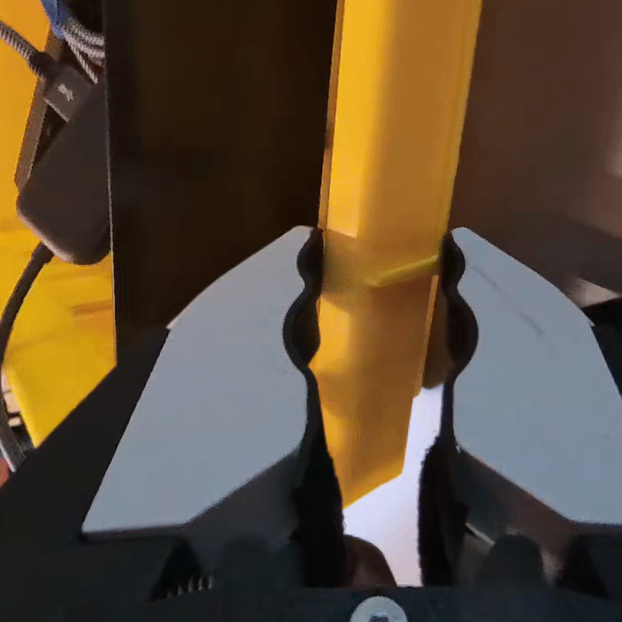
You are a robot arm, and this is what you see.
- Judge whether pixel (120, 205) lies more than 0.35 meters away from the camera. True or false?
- False
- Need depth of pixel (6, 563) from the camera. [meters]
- 0.067 meters
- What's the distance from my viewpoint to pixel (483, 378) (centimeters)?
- 8.0 centimeters
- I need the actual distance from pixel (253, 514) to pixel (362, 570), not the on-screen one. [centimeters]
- 11.8 centimeters
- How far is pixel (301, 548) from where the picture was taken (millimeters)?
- 135 millimeters
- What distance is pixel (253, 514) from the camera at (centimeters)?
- 7.0 centimeters
